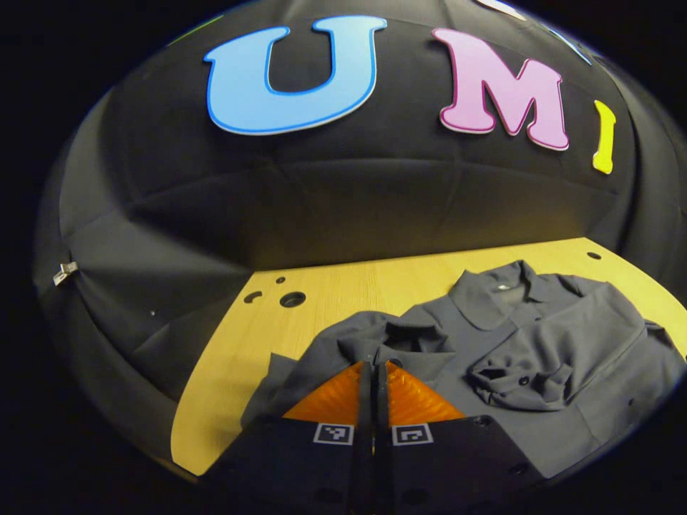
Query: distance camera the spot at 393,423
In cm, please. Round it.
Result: about 7 cm
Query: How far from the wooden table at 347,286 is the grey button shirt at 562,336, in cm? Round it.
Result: about 40 cm
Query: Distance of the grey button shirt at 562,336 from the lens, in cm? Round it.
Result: about 19 cm
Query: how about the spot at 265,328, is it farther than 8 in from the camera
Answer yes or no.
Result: yes
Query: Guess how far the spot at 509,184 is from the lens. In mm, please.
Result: about 383 mm
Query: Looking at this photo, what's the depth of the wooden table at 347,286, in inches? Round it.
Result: about 18 in
